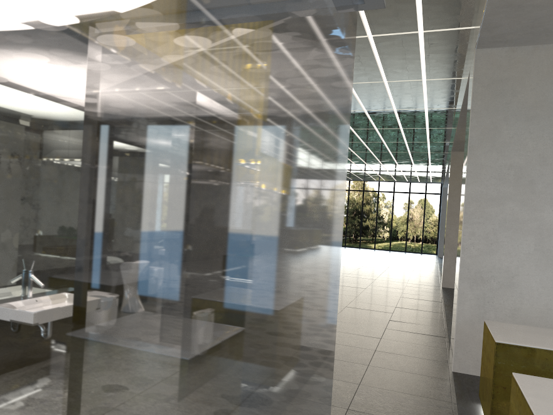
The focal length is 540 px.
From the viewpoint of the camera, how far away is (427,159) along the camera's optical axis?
31.1 meters

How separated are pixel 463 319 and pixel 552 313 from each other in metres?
1.22

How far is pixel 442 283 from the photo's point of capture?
23.1 m

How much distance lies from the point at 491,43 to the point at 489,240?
3.14m

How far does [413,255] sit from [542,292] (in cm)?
3624

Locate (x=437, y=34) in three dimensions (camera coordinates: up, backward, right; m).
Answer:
(3.15, -10.74, 2.87)

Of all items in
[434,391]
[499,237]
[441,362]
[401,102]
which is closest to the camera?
[434,391]

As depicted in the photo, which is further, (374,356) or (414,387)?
(374,356)

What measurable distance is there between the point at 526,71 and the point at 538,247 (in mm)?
2786

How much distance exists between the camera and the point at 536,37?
923 cm

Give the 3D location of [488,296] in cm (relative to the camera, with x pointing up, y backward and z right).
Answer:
(-146, -965, 336)

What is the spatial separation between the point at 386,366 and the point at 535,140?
4321 millimetres

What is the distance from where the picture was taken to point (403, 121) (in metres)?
19.8

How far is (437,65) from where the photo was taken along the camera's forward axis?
1279cm

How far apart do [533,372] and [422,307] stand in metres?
10.5

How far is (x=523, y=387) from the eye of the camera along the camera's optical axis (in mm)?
4822

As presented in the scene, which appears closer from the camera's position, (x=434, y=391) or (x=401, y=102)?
(x=434, y=391)

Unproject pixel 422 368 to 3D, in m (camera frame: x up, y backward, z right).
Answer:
(-2.71, -9.72, 2.38)

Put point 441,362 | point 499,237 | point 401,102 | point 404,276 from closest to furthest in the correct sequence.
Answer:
point 499,237
point 441,362
point 401,102
point 404,276

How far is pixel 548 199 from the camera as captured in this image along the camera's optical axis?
9497 mm

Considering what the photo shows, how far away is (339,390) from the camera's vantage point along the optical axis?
7902 millimetres

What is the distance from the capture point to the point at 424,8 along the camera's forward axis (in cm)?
943

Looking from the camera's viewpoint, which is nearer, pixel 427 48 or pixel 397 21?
pixel 397 21
